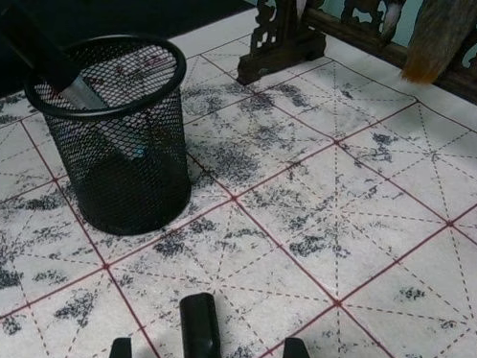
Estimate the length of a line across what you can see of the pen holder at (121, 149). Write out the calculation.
Actual size ~ 12.7 cm
Opposite edges: (88, 40), (172, 219)
Size in pixels = sqrt((172 - 88)**2 + (219 - 40)**2) = 198 px
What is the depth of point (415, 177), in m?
0.270
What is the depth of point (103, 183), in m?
0.223
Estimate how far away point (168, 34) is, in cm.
44.2
